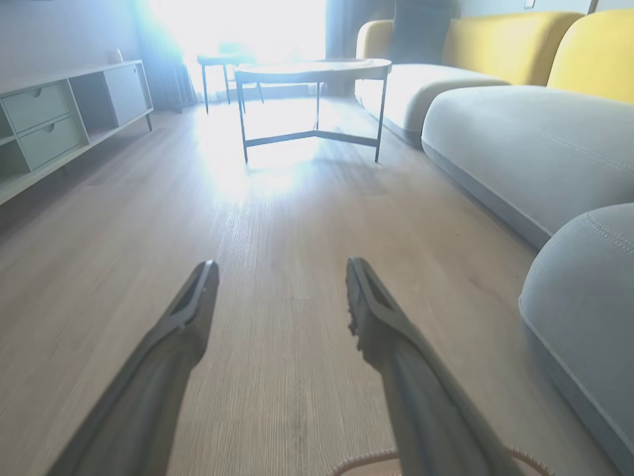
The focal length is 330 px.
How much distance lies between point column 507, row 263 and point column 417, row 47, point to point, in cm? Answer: My estimate is 197.3 cm.
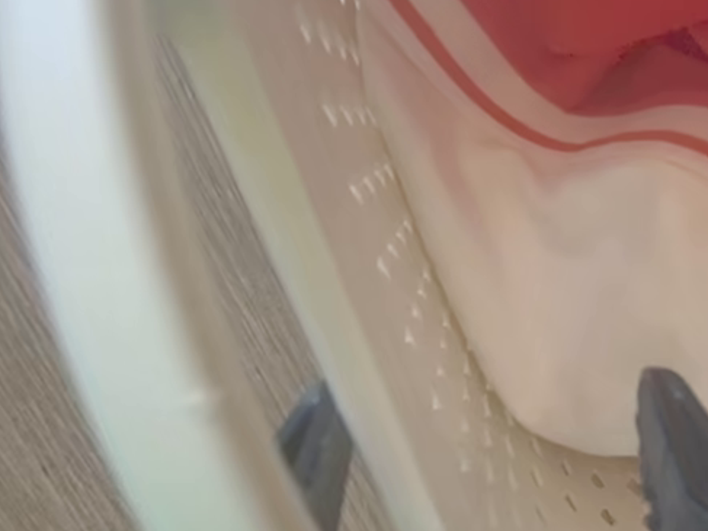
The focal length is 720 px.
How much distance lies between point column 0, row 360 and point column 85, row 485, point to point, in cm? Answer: My estimate is 5.4 cm.
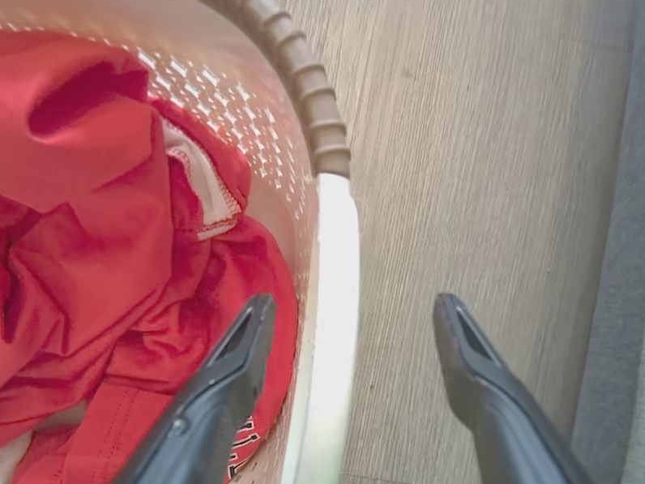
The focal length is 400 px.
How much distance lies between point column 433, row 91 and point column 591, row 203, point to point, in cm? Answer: My estimate is 12.8 cm.
